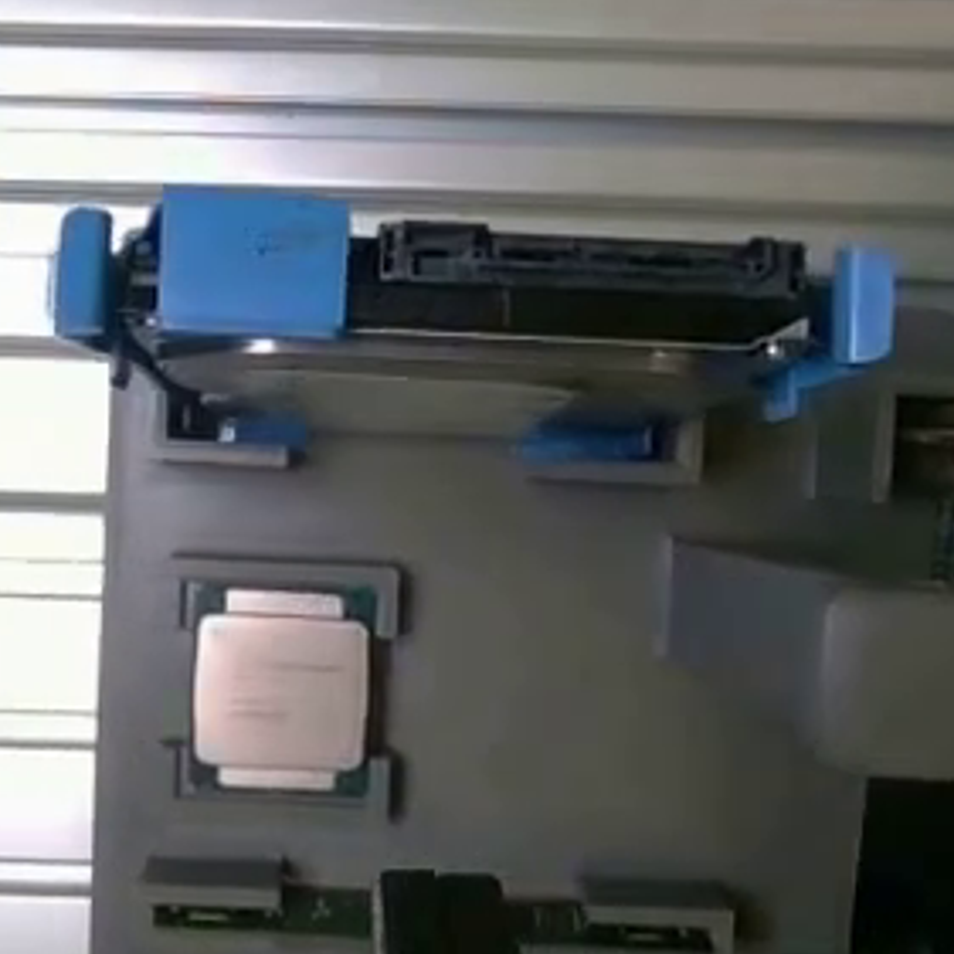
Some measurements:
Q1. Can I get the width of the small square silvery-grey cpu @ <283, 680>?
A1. 42 mm

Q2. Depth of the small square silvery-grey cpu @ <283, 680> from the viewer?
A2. 327 mm

